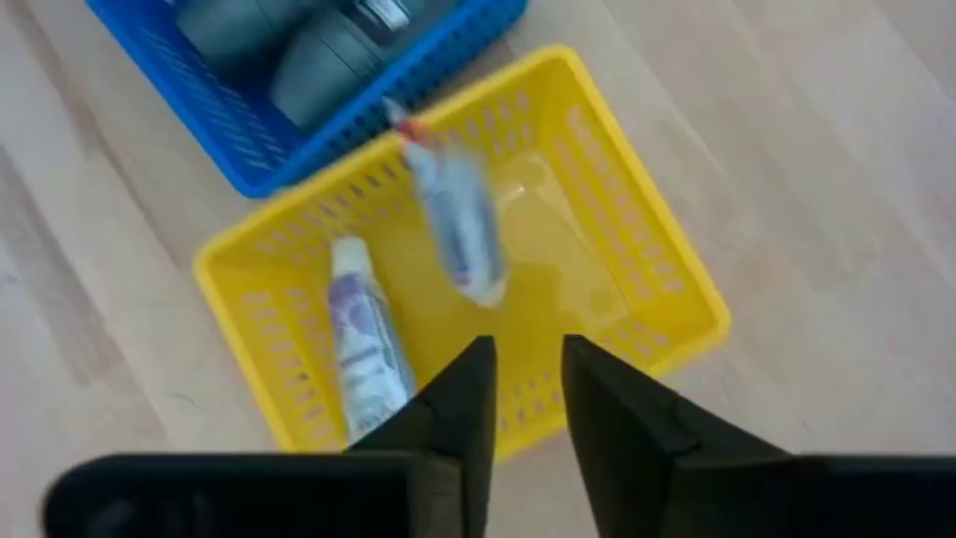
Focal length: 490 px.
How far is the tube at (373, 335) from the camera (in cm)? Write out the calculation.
True size ≈ 2.4 cm
Edges: (336, 342), (394, 332)
Apparent size = sqrt((394 - 336)^2 + (342 - 332)^2) = 59 px
Depth = focal length * true size / apparent size = 490 * 2.4 / 59 = 19.9 cm
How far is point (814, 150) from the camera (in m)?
0.206
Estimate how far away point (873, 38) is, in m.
0.206
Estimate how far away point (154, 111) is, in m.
0.237
